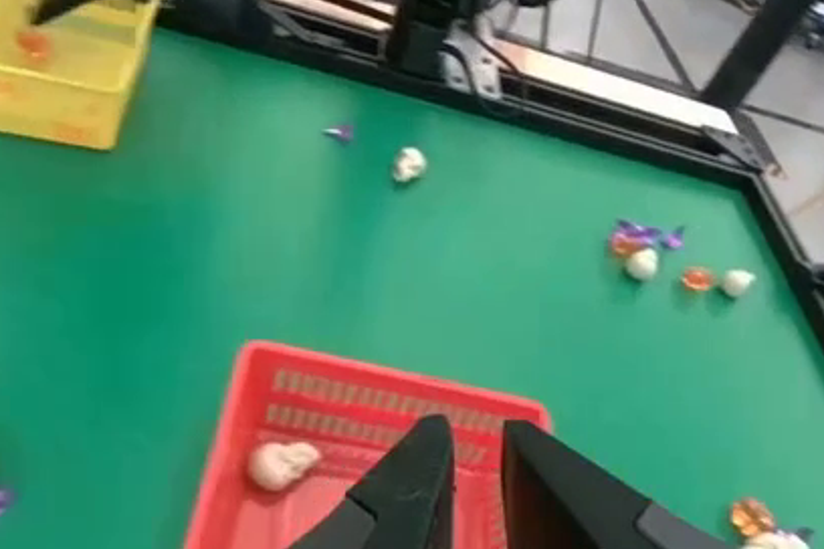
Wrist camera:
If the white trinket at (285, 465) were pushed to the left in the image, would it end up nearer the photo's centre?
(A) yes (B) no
B
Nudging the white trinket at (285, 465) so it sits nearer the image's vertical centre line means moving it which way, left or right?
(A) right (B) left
A
